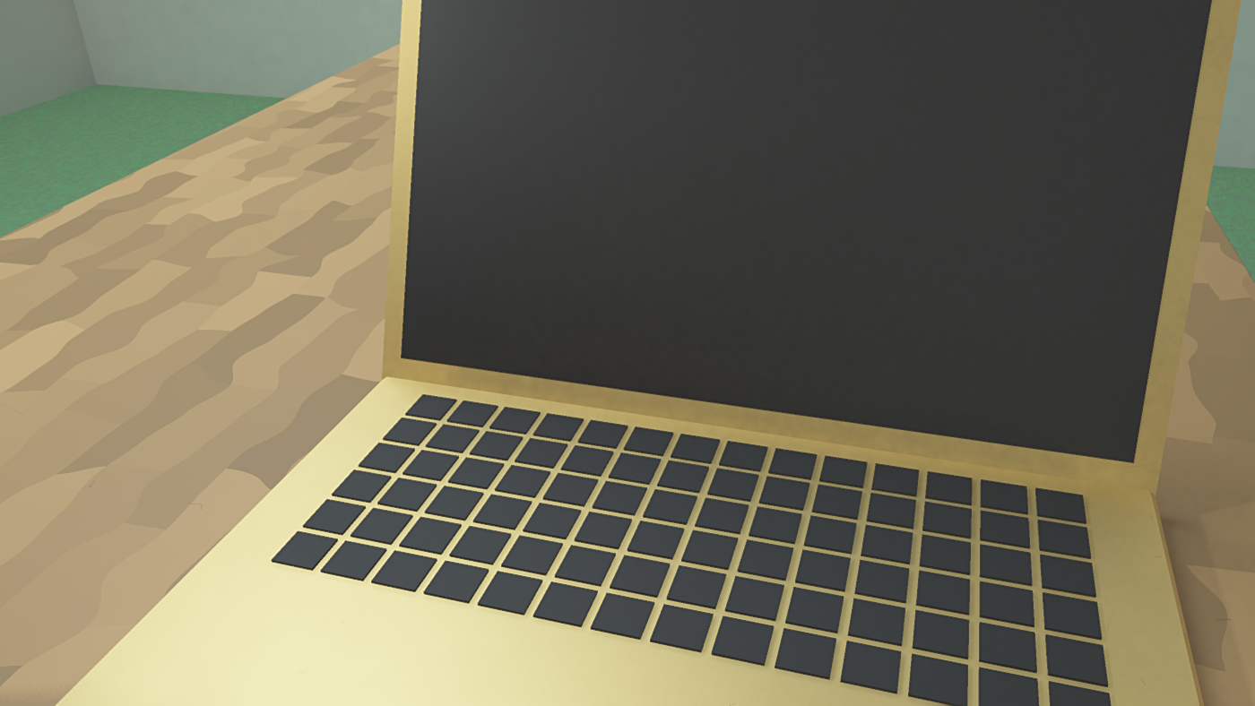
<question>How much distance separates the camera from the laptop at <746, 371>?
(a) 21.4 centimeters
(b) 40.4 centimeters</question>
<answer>(b) 40.4 centimeters</answer>
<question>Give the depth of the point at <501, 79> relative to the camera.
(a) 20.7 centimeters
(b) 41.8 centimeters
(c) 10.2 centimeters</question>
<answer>(b) 41.8 centimeters</answer>
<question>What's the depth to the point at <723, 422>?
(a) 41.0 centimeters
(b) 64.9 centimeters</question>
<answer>(a) 41.0 centimeters</answer>
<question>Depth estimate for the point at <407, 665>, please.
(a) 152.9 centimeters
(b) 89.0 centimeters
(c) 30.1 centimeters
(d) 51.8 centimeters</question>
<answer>(c) 30.1 centimeters</answer>
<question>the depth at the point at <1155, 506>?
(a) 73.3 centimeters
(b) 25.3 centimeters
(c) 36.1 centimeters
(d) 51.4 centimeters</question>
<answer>(c) 36.1 centimeters</answer>
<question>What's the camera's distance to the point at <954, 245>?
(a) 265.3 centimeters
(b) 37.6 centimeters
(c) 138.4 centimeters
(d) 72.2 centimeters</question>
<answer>(b) 37.6 centimeters</answer>
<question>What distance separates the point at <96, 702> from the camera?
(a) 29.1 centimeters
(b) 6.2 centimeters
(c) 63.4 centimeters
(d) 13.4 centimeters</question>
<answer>(a) 29.1 centimeters</answer>
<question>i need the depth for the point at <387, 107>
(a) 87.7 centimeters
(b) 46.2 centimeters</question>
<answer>(a) 87.7 centimeters</answer>
